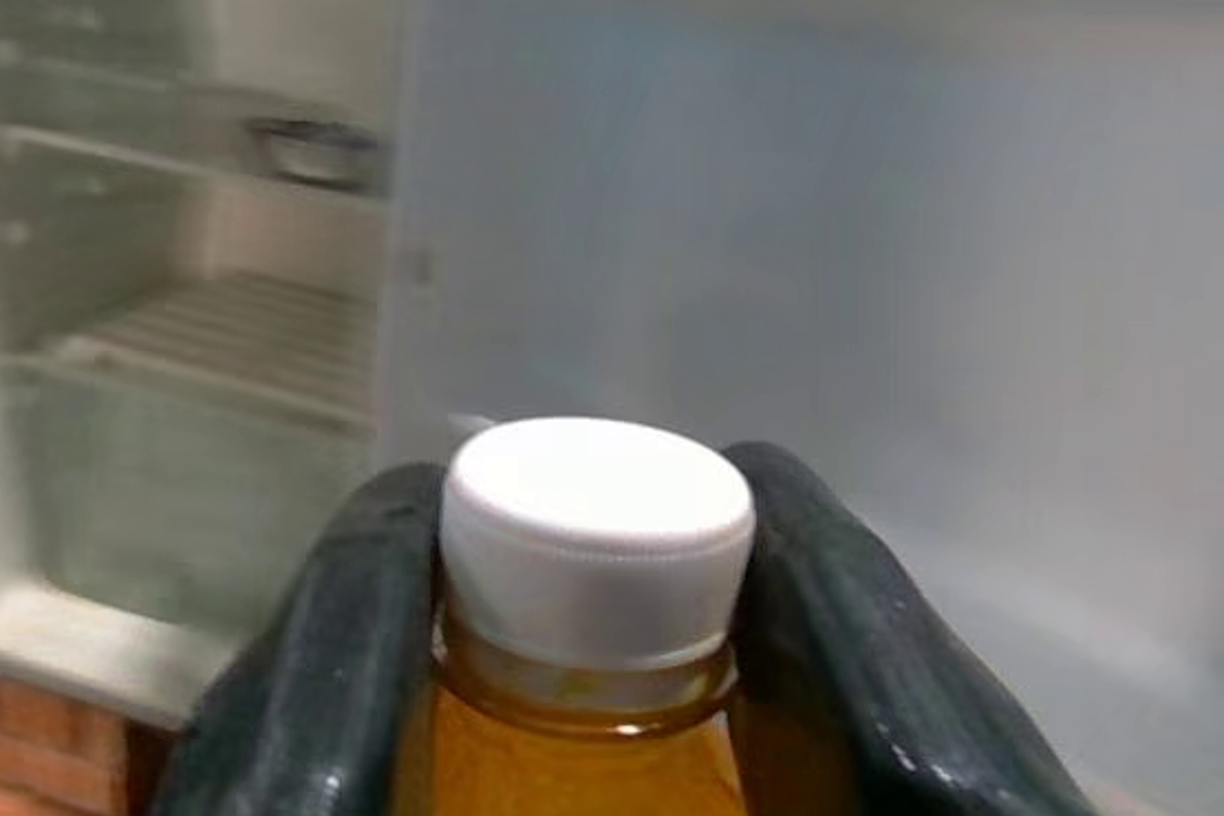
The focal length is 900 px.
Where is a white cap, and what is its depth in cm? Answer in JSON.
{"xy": [594, 534], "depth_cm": 7.0}
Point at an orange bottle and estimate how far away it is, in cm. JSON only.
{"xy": [559, 605], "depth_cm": 7.2}
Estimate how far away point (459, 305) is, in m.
0.36
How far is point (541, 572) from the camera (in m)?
0.07
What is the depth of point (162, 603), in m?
0.79
